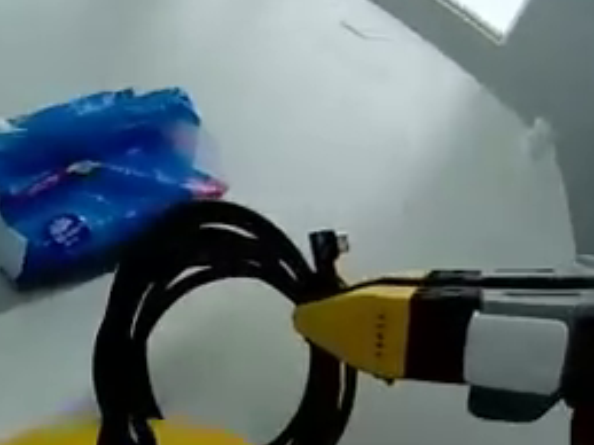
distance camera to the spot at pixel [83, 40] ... 325mm
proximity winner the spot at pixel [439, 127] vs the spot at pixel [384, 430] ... the spot at pixel [384, 430]
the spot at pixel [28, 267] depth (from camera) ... 172mm
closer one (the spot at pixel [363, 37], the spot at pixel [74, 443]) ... the spot at pixel [74, 443]
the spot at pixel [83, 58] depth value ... 306mm
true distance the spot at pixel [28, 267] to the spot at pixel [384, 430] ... 180mm
